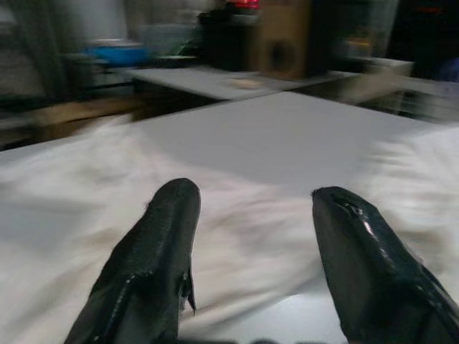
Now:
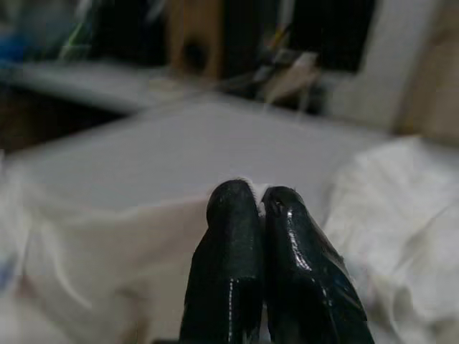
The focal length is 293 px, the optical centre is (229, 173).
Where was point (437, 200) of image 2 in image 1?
out of view
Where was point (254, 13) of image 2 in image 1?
[338, 21]
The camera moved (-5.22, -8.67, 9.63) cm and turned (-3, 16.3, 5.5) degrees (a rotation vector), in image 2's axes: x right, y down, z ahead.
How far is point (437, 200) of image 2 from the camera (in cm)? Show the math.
In image 1: out of view, so can't triangulate
Depth: about 35.6 cm
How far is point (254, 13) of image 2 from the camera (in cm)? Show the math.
In image 1: (338, 21)
Lens distortion: small
Without the rotation = (338, 21) rotated by (3, -16.3, -5.5) degrees = (237, 4)
Shift in x = 237 - 254 = -17 px
Pixels from centre = 237 - 229 = 8 px
Depth = (focal length * move right - pixels from centre * move ahead) / shift = (293 * (-5.22) - 8 * 9.63) / (-17) = (-1529.46 - 77.04) / (-17) = -1606.5 / (-17) = 94.5 cm
